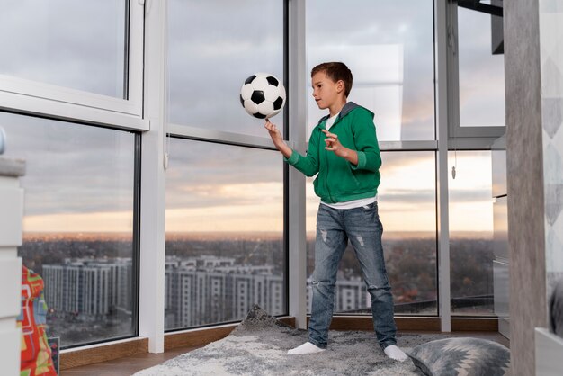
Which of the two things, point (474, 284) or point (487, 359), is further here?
point (474, 284)

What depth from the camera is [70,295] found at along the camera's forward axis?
242 centimetres

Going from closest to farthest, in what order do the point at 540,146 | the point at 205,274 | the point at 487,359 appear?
the point at 540,146 < the point at 487,359 < the point at 205,274

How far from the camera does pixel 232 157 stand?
3092 millimetres

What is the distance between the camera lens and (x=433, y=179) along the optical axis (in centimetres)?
339

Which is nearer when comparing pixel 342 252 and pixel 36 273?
pixel 36 273

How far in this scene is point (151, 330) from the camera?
2646 millimetres

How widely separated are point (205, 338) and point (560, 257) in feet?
6.24

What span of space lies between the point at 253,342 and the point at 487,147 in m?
1.58

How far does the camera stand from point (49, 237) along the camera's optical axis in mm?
2334

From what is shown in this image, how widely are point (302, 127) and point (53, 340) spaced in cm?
171

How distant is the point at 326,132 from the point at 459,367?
0.95m

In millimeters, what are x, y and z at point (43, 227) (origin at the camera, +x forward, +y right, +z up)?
(2318, -841, -138)

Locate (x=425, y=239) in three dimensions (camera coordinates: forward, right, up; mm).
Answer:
(3387, 745, -267)

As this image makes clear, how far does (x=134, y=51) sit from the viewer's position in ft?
8.81

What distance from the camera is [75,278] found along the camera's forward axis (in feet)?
7.99

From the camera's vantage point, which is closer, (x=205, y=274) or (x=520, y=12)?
(x=520, y=12)

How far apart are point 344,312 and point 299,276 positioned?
32 cm

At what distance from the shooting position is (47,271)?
2334 mm

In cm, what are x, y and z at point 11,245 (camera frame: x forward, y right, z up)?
(95, -39, -8)

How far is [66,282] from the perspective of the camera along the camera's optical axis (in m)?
2.40

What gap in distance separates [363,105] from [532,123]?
2104 mm

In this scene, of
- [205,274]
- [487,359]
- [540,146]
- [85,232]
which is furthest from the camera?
[205,274]
